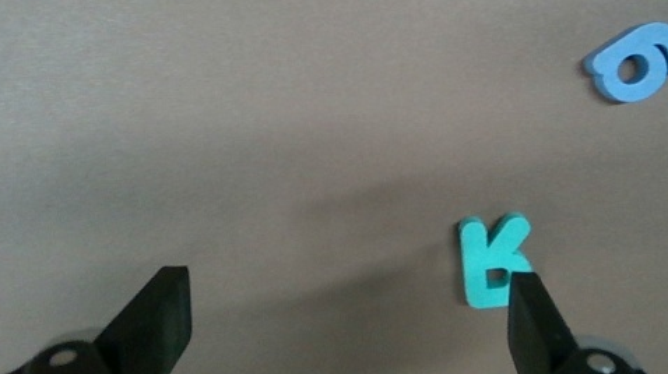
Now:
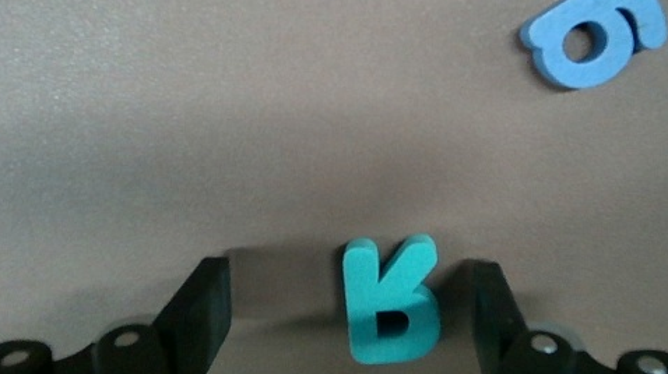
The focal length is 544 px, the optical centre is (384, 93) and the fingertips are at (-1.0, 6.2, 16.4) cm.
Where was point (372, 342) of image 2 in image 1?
[483, 292]
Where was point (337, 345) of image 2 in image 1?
[453, 296]
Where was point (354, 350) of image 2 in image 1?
[469, 298]
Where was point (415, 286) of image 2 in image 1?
[514, 250]
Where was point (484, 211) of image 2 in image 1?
[562, 193]
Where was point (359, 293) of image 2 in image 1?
[472, 256]
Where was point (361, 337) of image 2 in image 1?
[474, 287]
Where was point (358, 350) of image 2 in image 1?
[472, 298]
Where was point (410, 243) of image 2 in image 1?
[509, 218]
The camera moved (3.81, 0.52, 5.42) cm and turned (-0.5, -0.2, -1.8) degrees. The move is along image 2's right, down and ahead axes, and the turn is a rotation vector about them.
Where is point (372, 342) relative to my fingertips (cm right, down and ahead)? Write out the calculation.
Match in image 1: (483, 292)
Lens distortion: small
With the camera's turn undone = (483, 292) rotated by (0.5, 0.2, 1.8) degrees = (478, 290)
Shift in x = 478 - 372 = 106 px
Pixels from centre = 478 - 384 = 94 px
Depth = (focal length * move right - pixels from centre * move ahead) / shift = (544 * 3.81 - 94 * 5.42) / 106 = (2072.64 - 509.48) / 106 = 1563.16 / 106 = 14.7 cm
Right of the camera = (x - centre x) * depth / focal length = (372 - 384) * 14.7 / 544 = -0.3 cm
Down from the camera = (y - centre y) * depth / focal length = (342 - 93) * 14.7 / 544 = 6.7 cm
Offset = (right, down, depth) - fingertips = (-0.3, 6.7, 14.7) - (-1.0, 6.2, 16.4) = (0.7, 0.5, -1.7) cm
If I closed now, would that point be between the fingertips? yes
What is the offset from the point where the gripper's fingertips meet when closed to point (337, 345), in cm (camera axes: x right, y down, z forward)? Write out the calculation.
Match in image 1: (453, 296)
Lens distortion: small
With the camera's turn undone = (453, 296) rotated by (0.5, 0.2, 1.8) degrees = (448, 293)
Shift in x = 448 - 337 = 111 px
Pixels from centre = 448 - 384 = 64 px
Depth = (focal length * move right - pixels from centre * move ahead) / shift = (544 * 3.81 - 64 * 5.42) / 111 = (2072.64 - 346.88) / 111 = 1725.76 / 111 = 15.5 cm
Right of the camera = (x - centre x) * depth / focal length = (337 - 384) * 15.5 / 544 = -1.3 cm
Down from the camera = (y - centre y) * depth / focal length = (345 - 93) * 15.5 / 544 = 7.2 cm
Offset = (right, down, depth) - fingertips = (-1.3, 7.2, 15.5) - (-1.0, 6.2, 16.4) = (-0.3, 1.0, -0.9) cm
If I closed now, would that point be between the fingertips? yes
